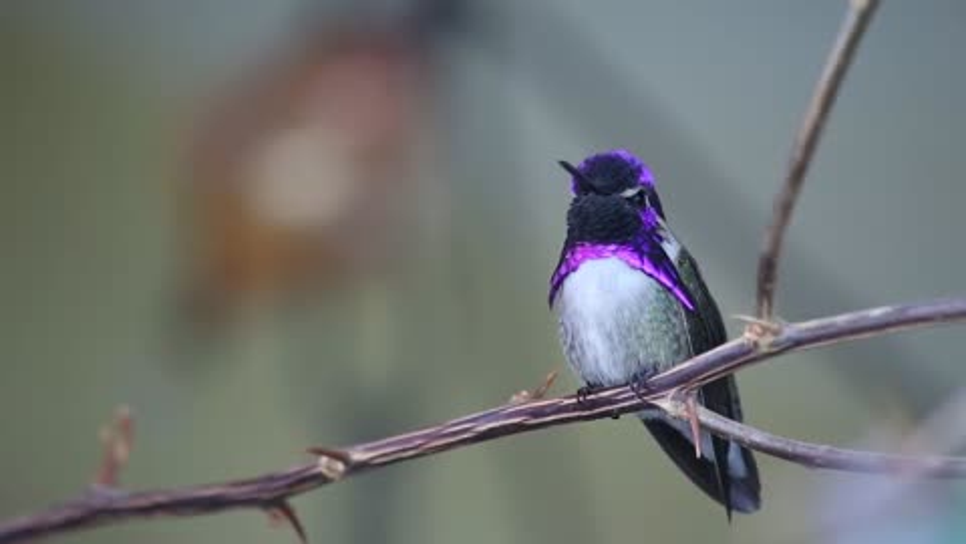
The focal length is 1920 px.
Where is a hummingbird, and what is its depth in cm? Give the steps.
Pixel: (642, 315)
Opposite edges: (582, 162), (727, 512)
Span in the image = √((727 - 582)² + (512 - 162)²) = 379 px
Real span ≈ 7.2 cm
Distance = focal length × real span / span in the image = 1920 × 7.2 / 379 = 36.5 cm
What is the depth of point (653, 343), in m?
0.379
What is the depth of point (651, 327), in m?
0.380
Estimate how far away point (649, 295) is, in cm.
37.7
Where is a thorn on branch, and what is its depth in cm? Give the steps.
Pixel: (115, 448)
Opposite edges: (105, 488), (125, 405)
Span in the image = √((125 - 105)² + (488 - 405)²) = 85 px
Real span ≈ 1.5 cm
Distance = focal length × real span / span in the image = 1920 × 1.5 / 85 = 33.9 cm
